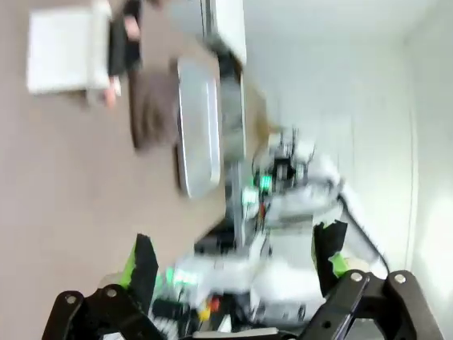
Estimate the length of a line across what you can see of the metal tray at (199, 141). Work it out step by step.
Physical span ≈ 39.1 cm
Opposite edges: (194, 62), (201, 195)
Span in pixels = √((201 − 194)² + (195 − 62)²) = 133 px
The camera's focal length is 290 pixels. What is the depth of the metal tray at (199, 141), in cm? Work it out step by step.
Depth = focal length × physical span ÷ span in pixels = 290 × 39.1 ÷ 133 = 85.3 cm
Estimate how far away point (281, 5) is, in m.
2.86
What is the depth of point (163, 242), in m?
0.63
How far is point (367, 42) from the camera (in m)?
3.42
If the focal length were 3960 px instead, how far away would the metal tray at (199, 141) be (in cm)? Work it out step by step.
Depth = focal length × physical span ÷ span in pixels = 3960 × 39.1 ÷ 133 = 1164.2 cm
